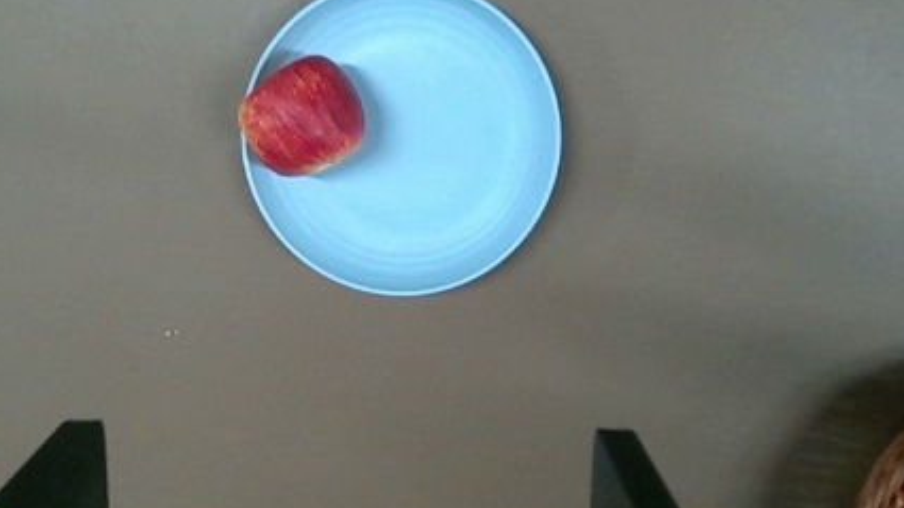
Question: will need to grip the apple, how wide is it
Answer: roughly 70 millimeters

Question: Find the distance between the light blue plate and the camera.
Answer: roughly 532 millimeters

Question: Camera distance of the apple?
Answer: roughly 471 millimeters

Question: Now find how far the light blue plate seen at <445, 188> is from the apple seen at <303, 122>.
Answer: roughly 111 millimeters

